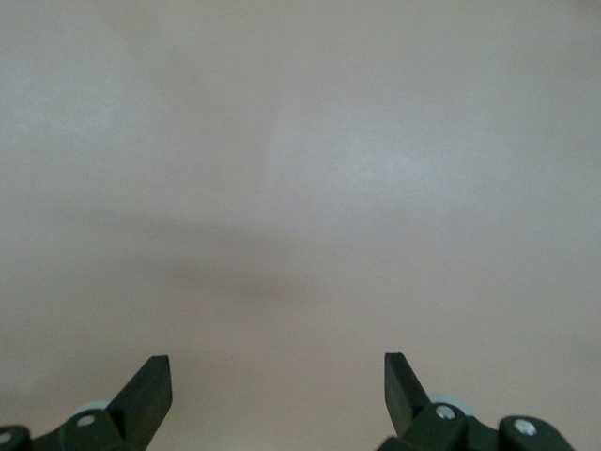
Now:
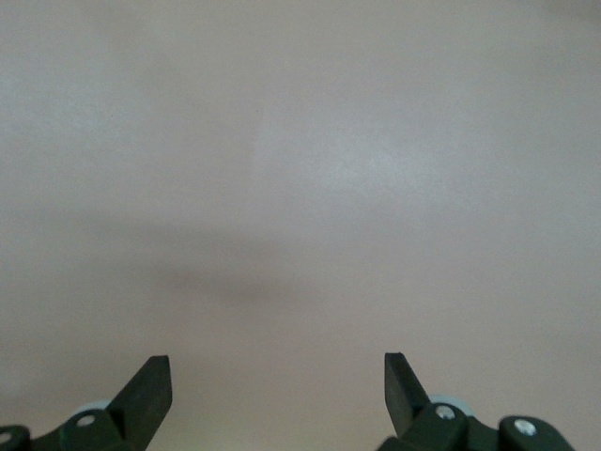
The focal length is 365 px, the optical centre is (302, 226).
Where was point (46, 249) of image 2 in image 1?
[59, 248]
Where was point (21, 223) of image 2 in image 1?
[35, 222]
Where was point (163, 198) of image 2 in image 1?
[177, 198]
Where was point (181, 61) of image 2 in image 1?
[196, 59]
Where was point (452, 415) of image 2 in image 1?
on the gripper
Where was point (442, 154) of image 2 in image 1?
[463, 156]
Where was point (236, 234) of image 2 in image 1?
[249, 235]
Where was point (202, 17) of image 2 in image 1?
[217, 14]
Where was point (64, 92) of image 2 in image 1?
[78, 91]
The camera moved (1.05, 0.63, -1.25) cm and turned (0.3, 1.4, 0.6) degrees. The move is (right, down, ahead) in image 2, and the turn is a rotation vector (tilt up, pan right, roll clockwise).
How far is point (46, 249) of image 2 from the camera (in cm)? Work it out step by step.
Match in image 1: (59, 248)
Lens distortion: small
With the camera's turn undone = (59, 248) rotated by (-0.3, -1.4, -0.6) degrees = (46, 253)
Disparity in y = 253 - 249 = 4 px, too small to triangulate
Depth by eye ≈ 64.1 cm
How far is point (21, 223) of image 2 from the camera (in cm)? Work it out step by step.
Match in image 1: (35, 222)
Lens distortion: small
With the camera's turn undone = (35, 222) rotated by (-0.3, -1.4, -0.6) degrees = (21, 227)
Disparity in y = 227 - 223 = 4 px, too small to triangulate
Depth by eye ≈ 63.7 cm
